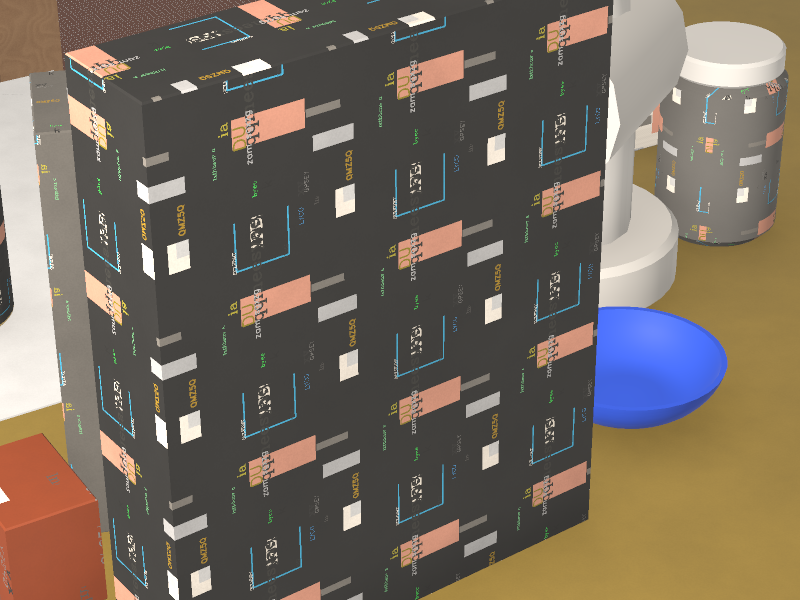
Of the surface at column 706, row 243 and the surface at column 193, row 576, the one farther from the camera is the surface at column 706, row 243.
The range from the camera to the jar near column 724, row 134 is 119 centimetres.
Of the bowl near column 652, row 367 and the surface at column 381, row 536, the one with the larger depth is the bowl near column 652, row 367.
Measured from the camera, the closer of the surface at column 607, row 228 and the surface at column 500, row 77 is the surface at column 500, row 77.
